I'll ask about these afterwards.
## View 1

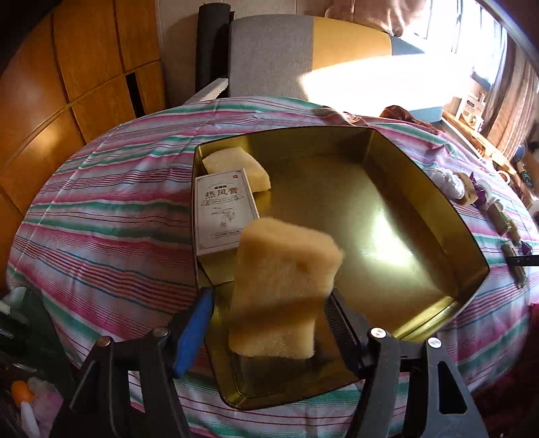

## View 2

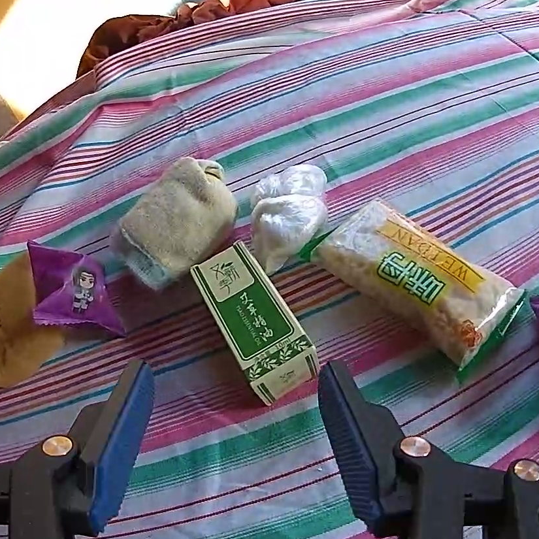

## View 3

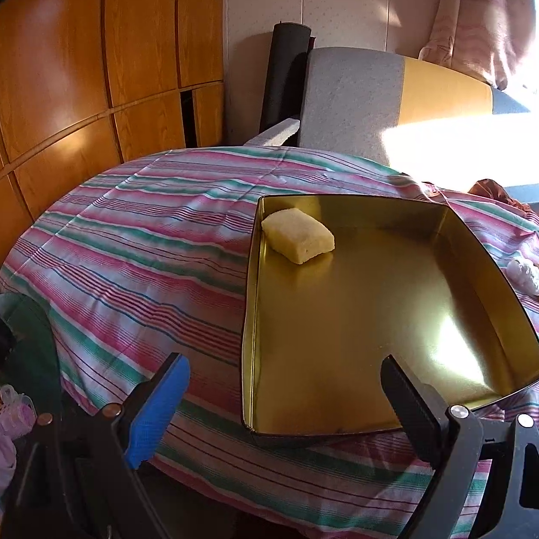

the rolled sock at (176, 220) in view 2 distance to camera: 21 cm
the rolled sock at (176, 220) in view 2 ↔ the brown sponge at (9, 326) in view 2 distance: 12 cm
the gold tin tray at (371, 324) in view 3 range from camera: 25 cm
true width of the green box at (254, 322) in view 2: 3 cm
